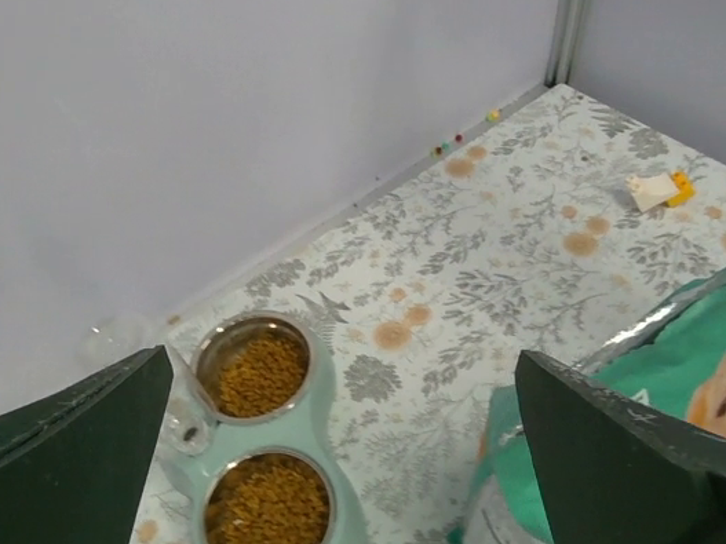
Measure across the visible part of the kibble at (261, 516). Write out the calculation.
Real span ≈ 10.9 cm
Edge pixels: (205, 516), (328, 516)
Span in pixels = 328 − 205 = 123 px
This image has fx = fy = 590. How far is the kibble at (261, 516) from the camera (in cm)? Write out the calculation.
Distance from the camera = focal length × real span ÷ span in pixels = 590 × 10.9 ÷ 123 = 52.3 cm
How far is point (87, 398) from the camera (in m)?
0.105
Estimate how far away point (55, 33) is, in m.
0.465
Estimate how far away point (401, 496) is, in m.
0.562
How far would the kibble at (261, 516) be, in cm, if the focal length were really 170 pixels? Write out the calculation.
Distance from the camera = focal length × real span ÷ span in pixels = 170 × 10.9 ÷ 123 = 15.1 cm
